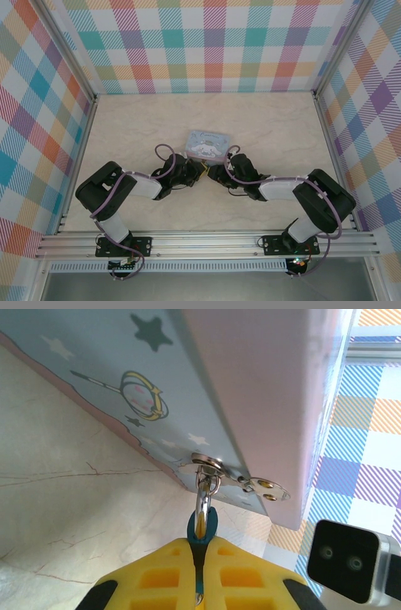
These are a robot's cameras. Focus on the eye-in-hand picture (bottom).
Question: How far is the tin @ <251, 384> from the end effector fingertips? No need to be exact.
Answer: 7 cm

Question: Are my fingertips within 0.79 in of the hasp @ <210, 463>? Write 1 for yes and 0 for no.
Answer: 0

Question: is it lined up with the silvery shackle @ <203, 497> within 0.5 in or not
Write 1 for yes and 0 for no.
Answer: 0

